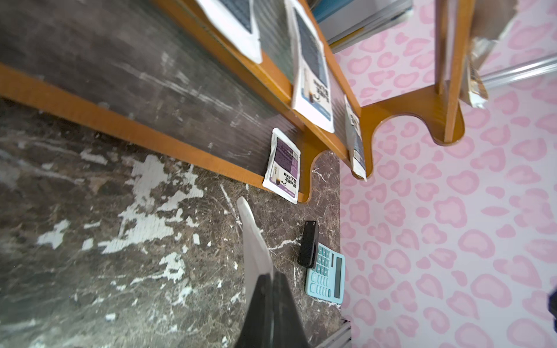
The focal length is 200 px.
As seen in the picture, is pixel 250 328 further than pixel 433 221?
No

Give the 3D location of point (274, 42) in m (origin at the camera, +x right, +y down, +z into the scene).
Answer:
(-0.004, -0.112, 0.179)

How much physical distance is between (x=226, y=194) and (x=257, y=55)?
0.701ft

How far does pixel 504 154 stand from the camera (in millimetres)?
591

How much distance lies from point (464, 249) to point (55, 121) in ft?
2.88

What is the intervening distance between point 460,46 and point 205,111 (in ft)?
0.96

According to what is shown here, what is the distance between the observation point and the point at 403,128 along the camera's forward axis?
0.76 metres

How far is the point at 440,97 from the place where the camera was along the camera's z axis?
0.35m

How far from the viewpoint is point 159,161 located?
0.769 ft

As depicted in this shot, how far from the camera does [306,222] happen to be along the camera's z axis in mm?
499

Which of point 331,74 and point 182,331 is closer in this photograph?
point 182,331

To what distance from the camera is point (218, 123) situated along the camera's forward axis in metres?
0.31

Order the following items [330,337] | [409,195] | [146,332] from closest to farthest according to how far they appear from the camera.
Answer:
1. [146,332]
2. [330,337]
3. [409,195]

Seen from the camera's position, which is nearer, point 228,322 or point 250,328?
point 250,328

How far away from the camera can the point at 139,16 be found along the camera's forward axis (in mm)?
229

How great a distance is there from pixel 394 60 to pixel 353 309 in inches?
31.00

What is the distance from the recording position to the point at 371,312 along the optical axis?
2.186 ft

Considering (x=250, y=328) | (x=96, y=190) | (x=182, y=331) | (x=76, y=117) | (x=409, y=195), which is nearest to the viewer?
(x=250, y=328)

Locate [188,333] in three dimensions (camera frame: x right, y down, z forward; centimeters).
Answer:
(-11.2, 18.5, 23.9)

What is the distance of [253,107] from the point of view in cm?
37.6

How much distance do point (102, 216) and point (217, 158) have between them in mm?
139

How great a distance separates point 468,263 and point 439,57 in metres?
0.57

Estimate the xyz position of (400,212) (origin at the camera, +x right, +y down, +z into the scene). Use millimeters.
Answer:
(422, 126, 696)
